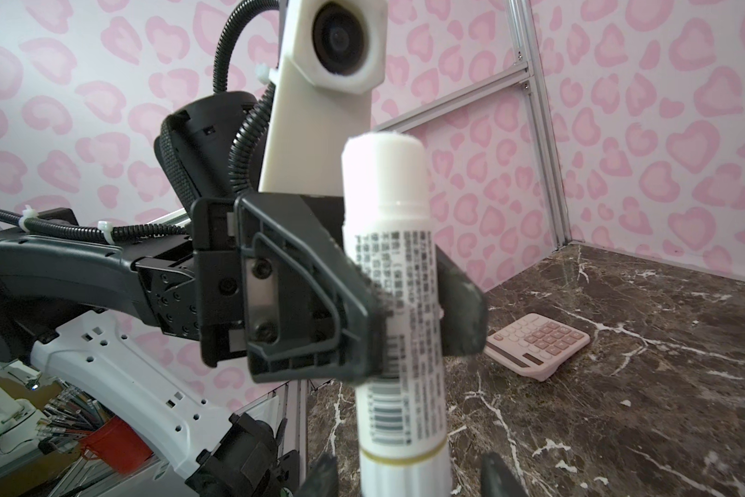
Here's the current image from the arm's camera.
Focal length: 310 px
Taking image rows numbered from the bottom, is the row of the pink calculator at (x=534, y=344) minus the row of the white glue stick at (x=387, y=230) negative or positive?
negative
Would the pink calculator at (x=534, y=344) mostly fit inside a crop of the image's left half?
no
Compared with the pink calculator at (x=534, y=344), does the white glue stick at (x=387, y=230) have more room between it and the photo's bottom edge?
yes
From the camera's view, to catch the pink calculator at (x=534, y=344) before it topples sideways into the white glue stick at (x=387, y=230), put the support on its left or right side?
left
